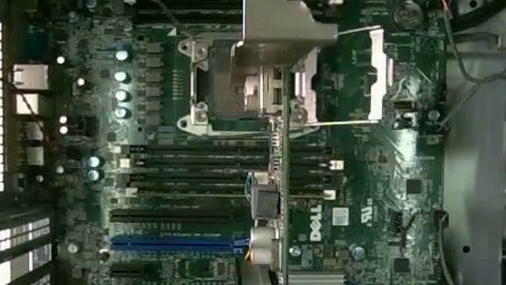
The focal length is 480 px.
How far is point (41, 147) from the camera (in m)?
0.340
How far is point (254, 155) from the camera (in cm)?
35.0
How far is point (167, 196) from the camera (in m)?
0.352
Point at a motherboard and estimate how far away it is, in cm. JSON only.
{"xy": [157, 134], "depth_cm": 35.2}
